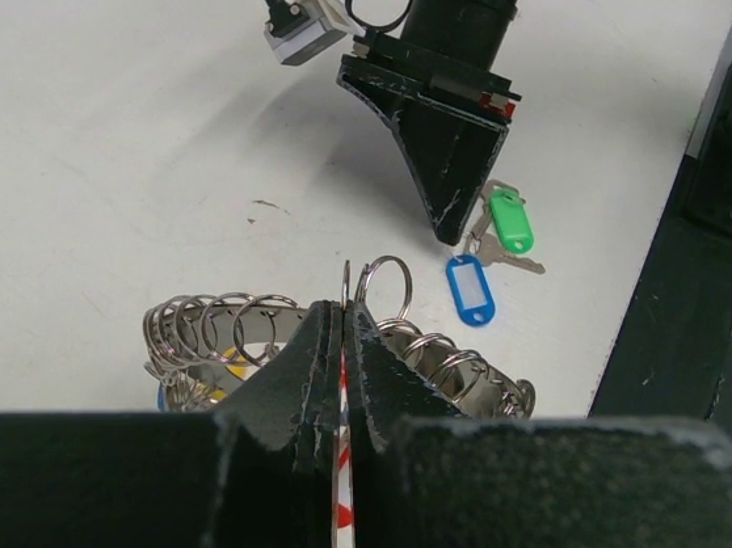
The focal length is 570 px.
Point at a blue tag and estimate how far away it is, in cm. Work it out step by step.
Position in the image: (475, 304)
Endpoints: (459, 257), (481, 324)
Span in pixels = √((481 - 459)² + (324 - 257)²) = 71 px
Real span ≈ 4.6 cm
Distance = focal length × real span / span in pixels = 570 × 4.6 / 71 = 36.9 cm
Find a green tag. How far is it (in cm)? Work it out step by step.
Position in the image: (507, 205)
Endpoints: (500, 189), (522, 254)
Span in pixels = √((522 - 500)² + (254 - 189)²) = 69 px
Real span ≈ 4.8 cm
Distance = focal length × real span / span in pixels = 570 × 4.8 / 69 = 39.7 cm
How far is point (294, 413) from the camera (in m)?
0.077
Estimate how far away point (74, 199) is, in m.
0.370
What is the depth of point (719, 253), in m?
0.391
